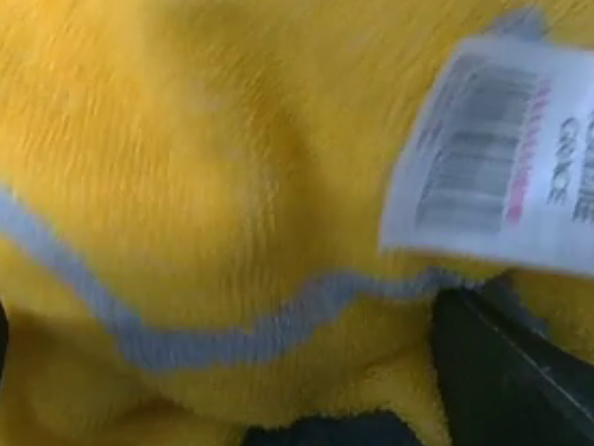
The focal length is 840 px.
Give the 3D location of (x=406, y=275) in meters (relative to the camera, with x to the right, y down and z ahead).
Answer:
(0.015, 0.007, 0.121)

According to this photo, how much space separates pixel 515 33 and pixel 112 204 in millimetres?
58

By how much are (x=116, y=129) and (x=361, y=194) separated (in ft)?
0.113

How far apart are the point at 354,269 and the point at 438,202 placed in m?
0.017

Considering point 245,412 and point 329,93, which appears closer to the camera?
point 329,93

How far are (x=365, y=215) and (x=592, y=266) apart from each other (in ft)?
0.098

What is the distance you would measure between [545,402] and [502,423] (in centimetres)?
1.5

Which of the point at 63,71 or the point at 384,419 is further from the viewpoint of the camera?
the point at 384,419

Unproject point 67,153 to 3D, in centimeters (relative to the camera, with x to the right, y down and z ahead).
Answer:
(-3.2, -1.0, 11.5)

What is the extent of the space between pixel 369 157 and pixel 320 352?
0.113ft

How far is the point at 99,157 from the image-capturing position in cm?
11.5

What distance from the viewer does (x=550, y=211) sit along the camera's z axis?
10.8cm

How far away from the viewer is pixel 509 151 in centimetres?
10.9

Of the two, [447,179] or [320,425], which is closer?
[447,179]

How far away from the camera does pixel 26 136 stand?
11.6cm

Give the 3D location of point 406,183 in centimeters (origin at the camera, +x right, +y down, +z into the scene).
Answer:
(1.4, -0.5, 11.3)

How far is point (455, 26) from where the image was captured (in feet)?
0.352

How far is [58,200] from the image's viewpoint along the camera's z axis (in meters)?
0.116

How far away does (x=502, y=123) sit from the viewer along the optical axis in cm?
10.9

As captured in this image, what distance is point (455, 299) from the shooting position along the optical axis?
4.94 inches

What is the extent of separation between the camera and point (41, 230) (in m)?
0.119
